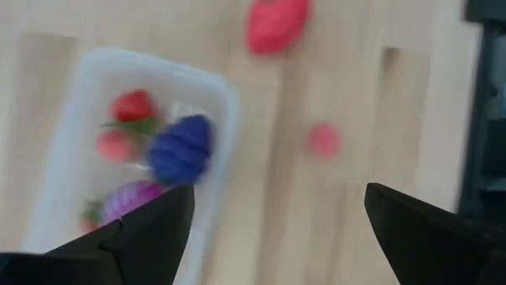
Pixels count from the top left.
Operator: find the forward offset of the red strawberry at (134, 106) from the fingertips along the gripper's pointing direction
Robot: 12.1 centimeters
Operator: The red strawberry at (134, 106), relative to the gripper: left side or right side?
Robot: left
